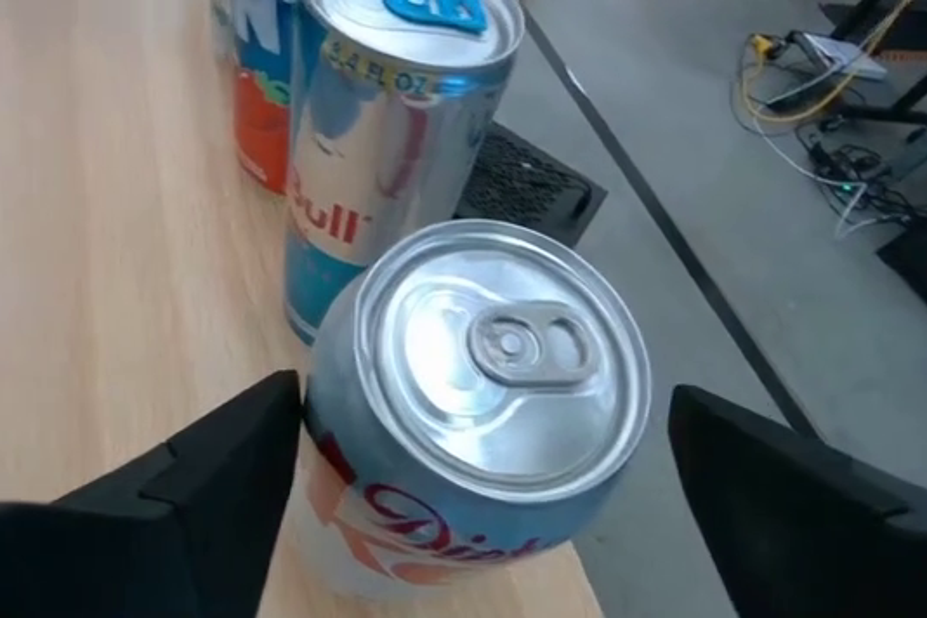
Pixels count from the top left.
<question>Give the distance from the end effector fingertips to the silver can.</question>
<answer>about 25 millimetres</answer>
